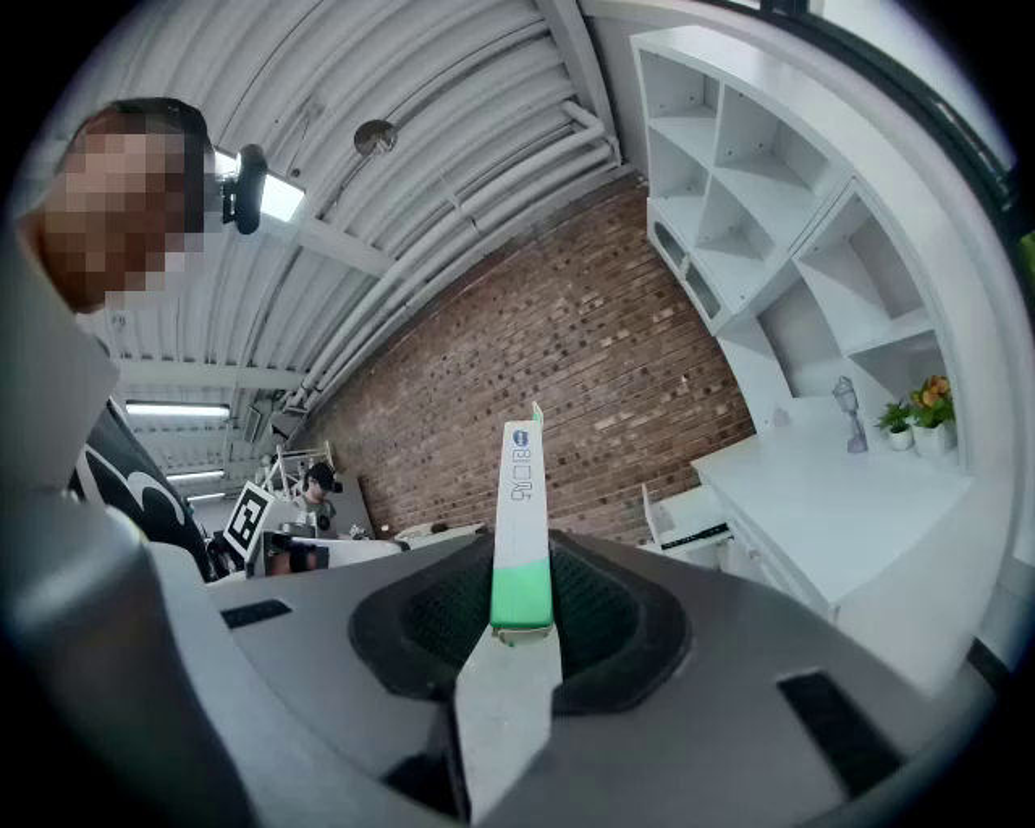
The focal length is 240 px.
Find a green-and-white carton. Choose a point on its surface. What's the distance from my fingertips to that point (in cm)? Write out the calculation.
Where the fingertips would meet: pixel (503, 529), depth ≈ 10.7 cm
Green-and-white carton: pixel (521, 519), depth ≈ 10.7 cm
Ahead = object depth - fingertip depth = 10.7 - 10.7 = 0.0 cm
Right of the fingertips ≈ 0.8 cm
Down from the fingertips ≈ -0.4 cm
Total distance = sqrt(ahead^2 + right^2 + down^2) = sqrt(0.0^2 + 0.8^2 + (-0.4)^2) = 0.9 cm
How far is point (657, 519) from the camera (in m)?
0.959
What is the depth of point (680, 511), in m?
1.004
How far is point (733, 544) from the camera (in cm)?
64.6
